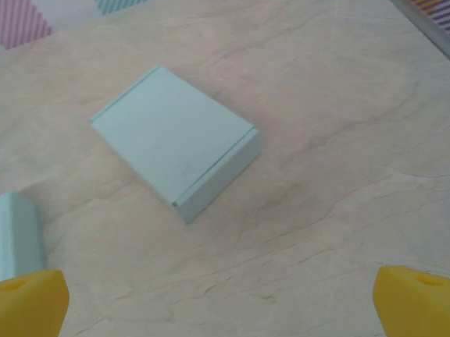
Operator: To grab the pale blue paper box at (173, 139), do I steer left or right? Use a full sentence.
Robot: Aligning the TCP with the pale blue paper box requires a shift to the left.
Operator: What is the projected distance from the fingertips to the pale blue paper box along the approach direction? Give it in cm. Use a full sentence.
Robot: Looking down the gripper's axis, the fingertips are behind the pale blue paper box by 20.5cm.
